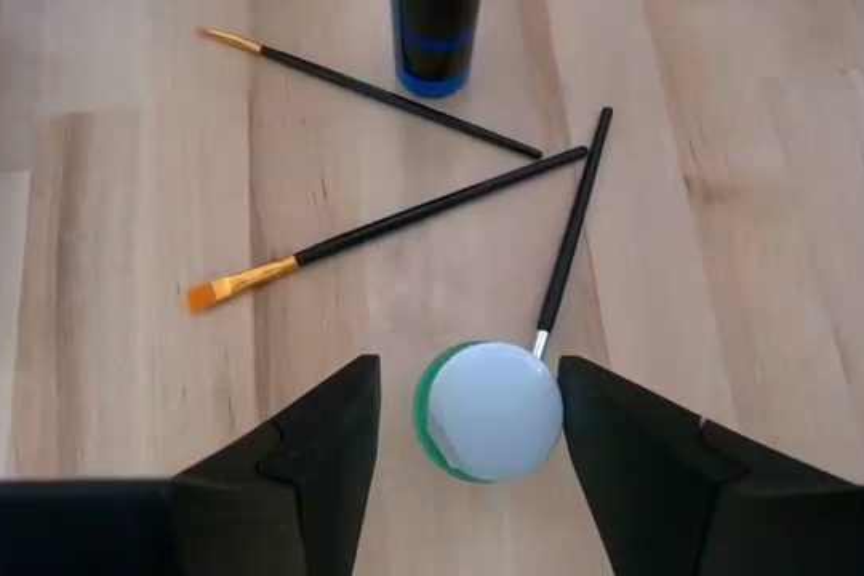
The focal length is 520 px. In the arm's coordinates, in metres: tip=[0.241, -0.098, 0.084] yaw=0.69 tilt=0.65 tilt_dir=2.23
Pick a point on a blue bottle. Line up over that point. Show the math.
Blue bottle: at (437, 39)
Where the gripper would land: (472, 382)
Offset right in the image ≈ -0.005 m
Offset up in the image ≈ 0.131 m
Image right, in the arm's axes = (cos(yaw), sin(yaw)) = (cos(0.69), sin(0.69)) = (0.771, 0.637)
Image up, in the arm's axes = (-sin(yaw), cos(yaw)) = (-0.637, 0.771)
Move = offset right × image right + offset up × image up = -0.005 × (0.771, 0.637) + 0.131 × (-0.637, 0.771) = (-0.087, 0.098) m
Goal = tip + move = (0.241, -0.098) + (-0.087, 0.098) = (0.154, 0.000) m
Length of the move = √((-0.087)² + 0.098²) = 0.131 m
Lined up already (within 0.02 m)? 0.131 ≥ 0.02, so no
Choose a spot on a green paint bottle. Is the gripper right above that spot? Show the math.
Green paint bottle: at (493, 412)
Where the gripper would land: (472, 382)
Offset right in the image ≈ 0.002 m
Offset up in the image ≈ -0.007 m
Image right, in the arm's axes = (cos(yaw), sin(yaw)) = (cos(0.69), sin(0.69)) = (0.771, 0.637)
Image up, in the arm's axes = (-sin(yaw), cos(yaw)) = (-0.637, 0.771)
Move = offset right × image right + offset up × image up = 0.002 × (0.771, 0.637) + (-0.007) × (-0.637, 0.771) = (0.006, -0.004) m
Goal = tip + move = (0.241, -0.098) + (0.006, -0.004) = (0.247, -0.102) m
Length of the move = √(0.006² + (-0.004)²) = 0.007 m
Lined up (within 0.02 m)? 0.007 < 0.02, so yes
